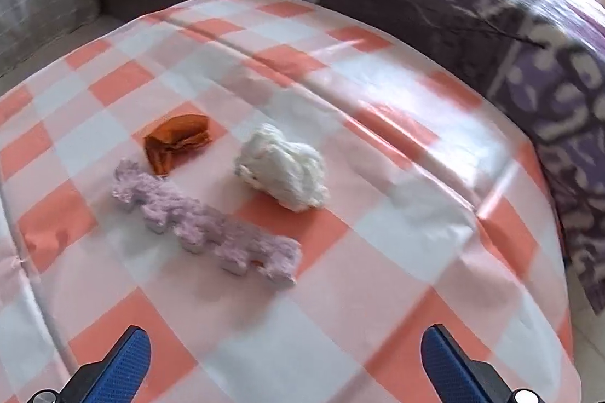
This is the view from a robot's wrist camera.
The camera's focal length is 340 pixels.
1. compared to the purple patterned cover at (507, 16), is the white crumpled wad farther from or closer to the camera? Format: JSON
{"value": "closer"}
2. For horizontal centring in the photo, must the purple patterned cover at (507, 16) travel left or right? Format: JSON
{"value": "left"}
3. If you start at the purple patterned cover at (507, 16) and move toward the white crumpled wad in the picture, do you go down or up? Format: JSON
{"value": "down"}
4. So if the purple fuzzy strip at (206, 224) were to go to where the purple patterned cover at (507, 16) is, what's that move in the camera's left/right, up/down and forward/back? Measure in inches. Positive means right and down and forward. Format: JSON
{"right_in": 11.2, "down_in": -9.2, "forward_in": 2.6}
